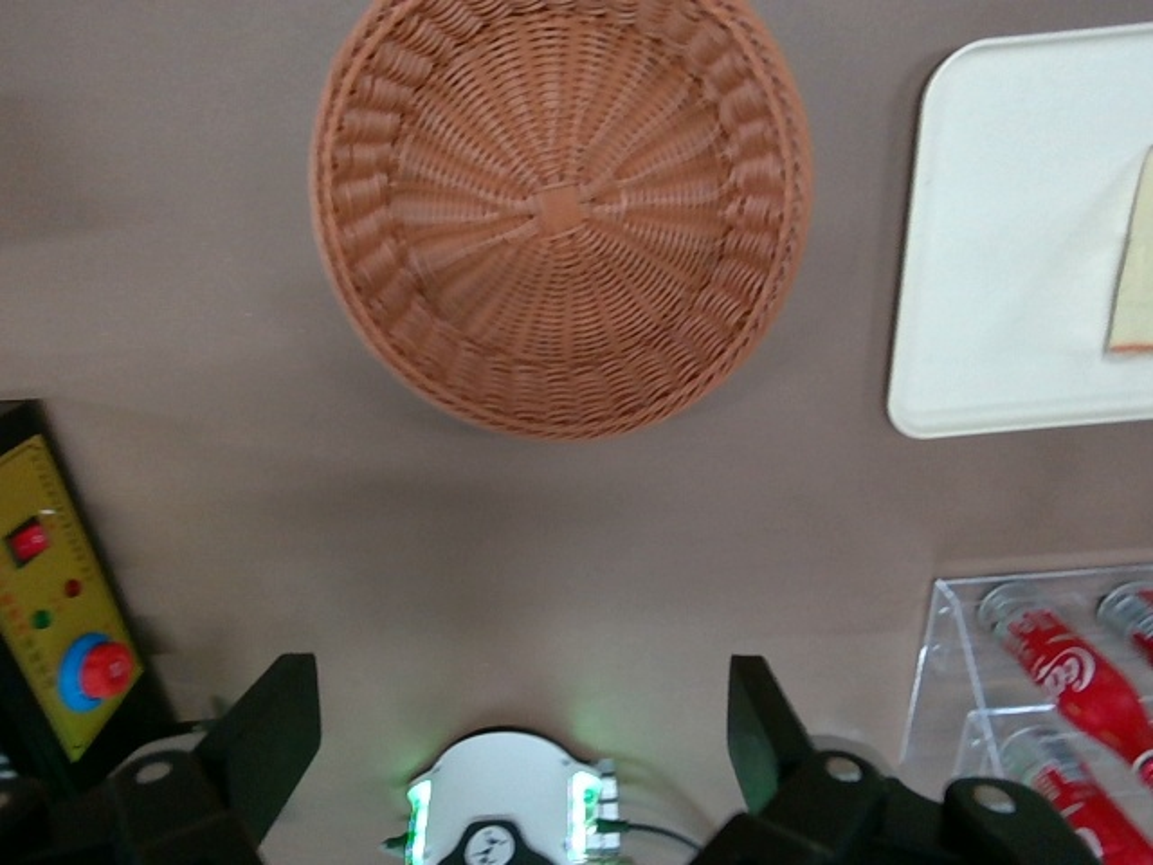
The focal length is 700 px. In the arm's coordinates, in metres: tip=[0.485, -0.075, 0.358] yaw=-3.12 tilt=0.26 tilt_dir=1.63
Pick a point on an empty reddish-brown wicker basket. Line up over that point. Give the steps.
Empty reddish-brown wicker basket: at (561, 209)
Where the gripper would land: (554, 311)
Offset right in the picture ~ 0.005 m
Offset up in the picture ~ 0.067 m
Picture right, in the arm's axes = (cos(yaw), sin(yaw)) = (cos(-3.12), sin(-3.12)) = (-1.000, -0.022)
Picture up, in the arm's axes = (-sin(yaw), cos(yaw)) = (0.022, -1.000)
Move = offset right * picture right + offset up * picture up = 0.005 * (-1.000, -0.022) + 0.067 * (0.022, -1.000) = (-0.004, -0.067) m
New position = tip + move = (0.485, -0.075) + (-0.004, -0.067) = (0.481, -0.142) m
Distance to move = sqrt((-0.004)**2 + (-0.067)**2) = 0.067 m
Lined up before the move (within 0.02 m)? 0.067 >= 0.02, so no
